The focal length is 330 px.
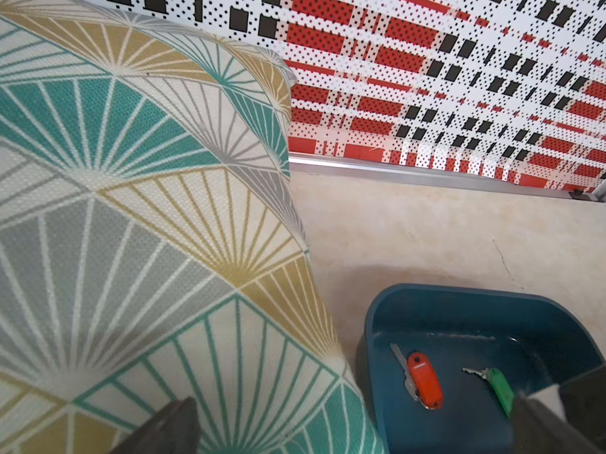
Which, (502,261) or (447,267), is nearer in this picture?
(447,267)

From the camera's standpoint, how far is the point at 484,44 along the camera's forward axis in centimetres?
42.3

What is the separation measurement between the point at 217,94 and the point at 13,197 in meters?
0.143

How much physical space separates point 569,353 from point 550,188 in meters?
0.447

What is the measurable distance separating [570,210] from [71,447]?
0.724 metres

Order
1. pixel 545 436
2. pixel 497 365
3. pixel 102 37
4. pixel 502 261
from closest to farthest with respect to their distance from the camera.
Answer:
pixel 545 436 < pixel 102 37 < pixel 497 365 < pixel 502 261

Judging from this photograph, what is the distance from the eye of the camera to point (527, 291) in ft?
1.359

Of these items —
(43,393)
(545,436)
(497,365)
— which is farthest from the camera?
(497,365)

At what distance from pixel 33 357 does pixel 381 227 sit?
0.356 meters

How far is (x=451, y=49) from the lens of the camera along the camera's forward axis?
0.426 meters

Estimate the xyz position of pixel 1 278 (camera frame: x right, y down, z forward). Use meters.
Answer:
(-0.111, 0.018, 0.144)

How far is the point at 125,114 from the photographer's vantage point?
0.196 meters

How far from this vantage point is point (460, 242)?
17.46 inches

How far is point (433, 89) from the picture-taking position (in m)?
0.473

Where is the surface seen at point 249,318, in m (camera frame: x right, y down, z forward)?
(-0.025, 0.042, 0.172)

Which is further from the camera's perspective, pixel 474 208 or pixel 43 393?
pixel 474 208

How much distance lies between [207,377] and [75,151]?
0.377 ft

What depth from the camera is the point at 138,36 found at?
254 millimetres

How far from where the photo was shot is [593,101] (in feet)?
1.639

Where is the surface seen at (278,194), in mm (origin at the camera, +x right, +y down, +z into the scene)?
(-17, -23, 258)

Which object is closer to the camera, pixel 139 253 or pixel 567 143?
pixel 139 253

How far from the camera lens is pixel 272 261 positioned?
20.2 centimetres

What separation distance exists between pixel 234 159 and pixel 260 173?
2.5cm
